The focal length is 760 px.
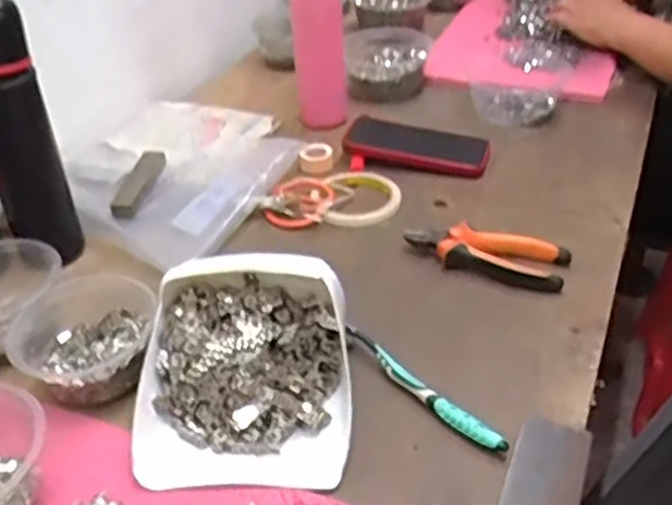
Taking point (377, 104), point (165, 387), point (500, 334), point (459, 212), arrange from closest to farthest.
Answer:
point (165, 387) < point (500, 334) < point (459, 212) < point (377, 104)

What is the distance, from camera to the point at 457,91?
3.425 ft

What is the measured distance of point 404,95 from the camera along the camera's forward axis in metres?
1.016

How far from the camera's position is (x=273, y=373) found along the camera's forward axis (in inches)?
22.04

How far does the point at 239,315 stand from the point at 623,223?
16.44 inches

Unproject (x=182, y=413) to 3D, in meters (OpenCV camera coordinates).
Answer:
(-0.112, 0.118, 0.554)

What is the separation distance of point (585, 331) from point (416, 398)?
166 mm

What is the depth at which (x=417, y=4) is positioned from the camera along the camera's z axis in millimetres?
1241

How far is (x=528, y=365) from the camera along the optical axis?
0.618 meters

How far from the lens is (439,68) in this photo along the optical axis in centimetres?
125.3

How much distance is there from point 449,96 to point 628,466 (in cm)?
54.0

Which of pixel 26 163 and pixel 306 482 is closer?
pixel 306 482

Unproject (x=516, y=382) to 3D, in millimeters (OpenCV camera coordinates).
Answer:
(144, 103, 604)

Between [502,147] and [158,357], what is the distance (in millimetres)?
491

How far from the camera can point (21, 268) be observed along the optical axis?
714 millimetres

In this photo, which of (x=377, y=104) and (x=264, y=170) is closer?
(x=264, y=170)

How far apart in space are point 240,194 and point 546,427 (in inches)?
15.94

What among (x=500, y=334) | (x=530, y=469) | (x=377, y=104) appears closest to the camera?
(x=530, y=469)

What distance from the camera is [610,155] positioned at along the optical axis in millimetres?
887

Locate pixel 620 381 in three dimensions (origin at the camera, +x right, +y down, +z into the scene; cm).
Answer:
(58.6, 26.5, 157.0)

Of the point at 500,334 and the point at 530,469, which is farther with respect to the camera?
the point at 500,334

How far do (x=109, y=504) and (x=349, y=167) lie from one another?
1.592 ft

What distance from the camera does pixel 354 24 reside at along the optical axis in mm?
1224
